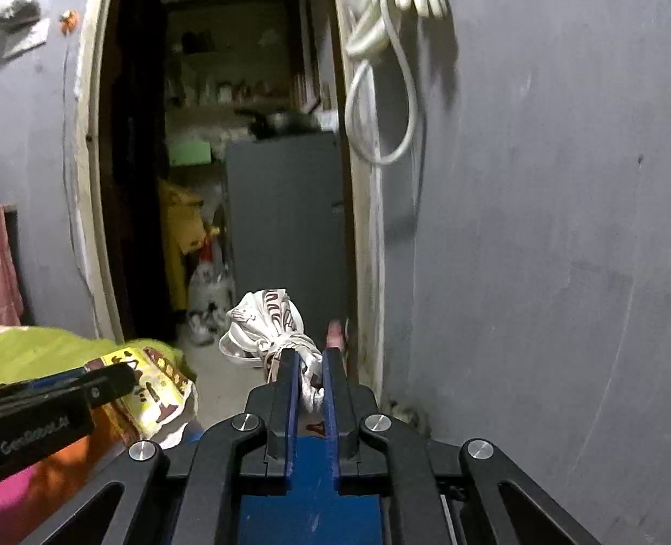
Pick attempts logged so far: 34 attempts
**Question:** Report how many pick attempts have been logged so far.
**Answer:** 34 pick attempts have been logged so far.

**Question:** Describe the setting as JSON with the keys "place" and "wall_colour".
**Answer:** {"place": "indoor room with a doorway", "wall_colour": "grey"}

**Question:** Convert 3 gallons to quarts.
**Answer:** 12 quarts

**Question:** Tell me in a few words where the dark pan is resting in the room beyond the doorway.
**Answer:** on top of the grey cabinet-like unit

**Question:** Depth of point column 317, row 246 from the viewer? [mm] Digits only.
**Answer:** 1188

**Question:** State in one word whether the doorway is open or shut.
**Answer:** Open

**Question:** In terms of distance to the camera, which is greater: the knotted white printed plastic bag seen at column 269, row 327 or point column 232, row 213?
**Answer:** point column 232, row 213

